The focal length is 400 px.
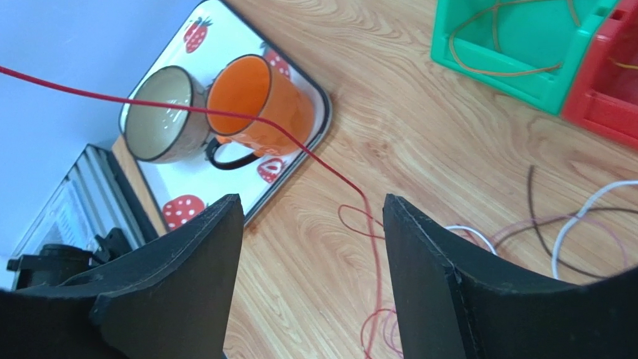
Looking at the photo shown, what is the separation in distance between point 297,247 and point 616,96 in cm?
30.7

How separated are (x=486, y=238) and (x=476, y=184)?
1.83 inches

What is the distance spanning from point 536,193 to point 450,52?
0.444 ft

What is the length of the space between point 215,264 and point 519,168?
29.4cm

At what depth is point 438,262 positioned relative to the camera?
0.278 feet

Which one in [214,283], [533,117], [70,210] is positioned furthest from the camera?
[70,210]

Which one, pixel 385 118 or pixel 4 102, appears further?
pixel 4 102

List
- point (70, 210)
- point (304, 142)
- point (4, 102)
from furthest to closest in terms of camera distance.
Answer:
point (70, 210)
point (4, 102)
point (304, 142)

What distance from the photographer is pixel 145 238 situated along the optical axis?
0.570 m

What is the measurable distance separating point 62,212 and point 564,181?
0.751 metres

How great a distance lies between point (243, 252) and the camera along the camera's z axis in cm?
46.3

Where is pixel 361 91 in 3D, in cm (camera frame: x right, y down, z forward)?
(4.6, -9.6, 43.2)

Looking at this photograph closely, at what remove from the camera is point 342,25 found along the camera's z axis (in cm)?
47.0

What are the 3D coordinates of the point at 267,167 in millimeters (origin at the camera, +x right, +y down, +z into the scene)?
(-61, -15, 472)

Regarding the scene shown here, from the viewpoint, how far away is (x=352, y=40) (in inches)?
18.01

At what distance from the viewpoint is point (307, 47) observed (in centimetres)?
49.1

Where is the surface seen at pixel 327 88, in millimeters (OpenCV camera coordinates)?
(9, -105, 459)

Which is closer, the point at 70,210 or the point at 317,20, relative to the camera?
the point at 317,20

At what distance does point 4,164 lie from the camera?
0.658m

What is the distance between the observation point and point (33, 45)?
575mm

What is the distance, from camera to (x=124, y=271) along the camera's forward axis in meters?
0.081

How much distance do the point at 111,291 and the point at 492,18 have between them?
39.2 centimetres

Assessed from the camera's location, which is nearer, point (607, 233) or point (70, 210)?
point (607, 233)
